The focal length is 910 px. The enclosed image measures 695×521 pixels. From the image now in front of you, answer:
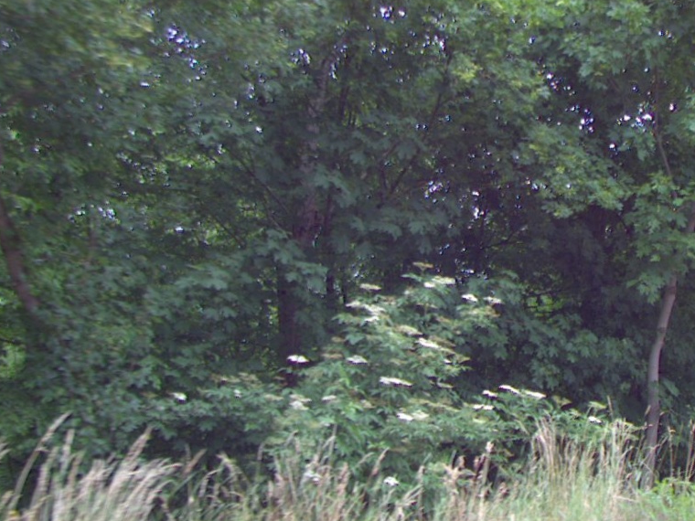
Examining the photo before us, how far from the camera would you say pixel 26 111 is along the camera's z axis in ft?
16.6

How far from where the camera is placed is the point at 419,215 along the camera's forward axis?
9.38 meters

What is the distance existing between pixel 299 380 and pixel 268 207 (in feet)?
12.6

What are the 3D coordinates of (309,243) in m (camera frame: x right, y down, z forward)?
(-0.42, -0.17, 10.33)

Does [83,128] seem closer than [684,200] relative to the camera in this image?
Yes

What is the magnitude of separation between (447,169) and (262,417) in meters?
3.43

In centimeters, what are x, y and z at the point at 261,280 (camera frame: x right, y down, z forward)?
(-101, 24, 1084)

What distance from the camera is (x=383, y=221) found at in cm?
921

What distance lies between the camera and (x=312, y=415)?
7.13m

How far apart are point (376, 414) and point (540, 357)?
127 inches

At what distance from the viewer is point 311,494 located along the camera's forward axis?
704cm

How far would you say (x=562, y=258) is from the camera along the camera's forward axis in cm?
1088

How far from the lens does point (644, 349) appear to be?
11.5 meters

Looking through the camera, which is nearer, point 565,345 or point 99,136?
point 99,136

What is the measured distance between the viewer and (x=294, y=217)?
1016cm

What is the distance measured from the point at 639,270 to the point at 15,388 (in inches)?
632

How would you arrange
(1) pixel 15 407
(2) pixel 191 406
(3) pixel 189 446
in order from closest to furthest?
(2) pixel 191 406 < (3) pixel 189 446 < (1) pixel 15 407

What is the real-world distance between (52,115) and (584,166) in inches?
219

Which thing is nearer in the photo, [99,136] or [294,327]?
[99,136]

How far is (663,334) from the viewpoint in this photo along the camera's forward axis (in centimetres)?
1093

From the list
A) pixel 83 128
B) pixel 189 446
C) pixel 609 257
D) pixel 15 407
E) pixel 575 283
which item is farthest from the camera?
pixel 15 407

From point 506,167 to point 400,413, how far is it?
3.04m

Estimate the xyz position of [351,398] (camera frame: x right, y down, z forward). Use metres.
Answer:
(0.04, 1.14, 7.68)
